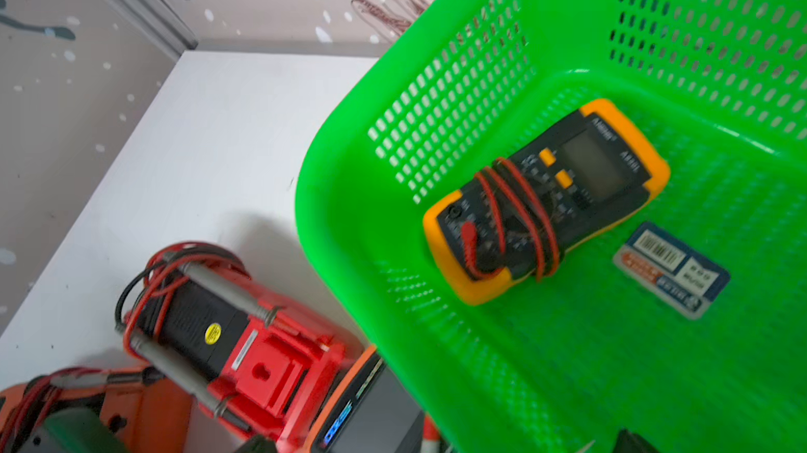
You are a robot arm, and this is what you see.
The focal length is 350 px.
Which side of the image has the yellow-and-black multimeter at (545, 196) in it, right or left? -> right
Suppose someone pokes the yellow-and-black multimeter at (545, 196) so it slides left in the picture; does it go toward the centre or away from the centre of the frame? -> toward the centre
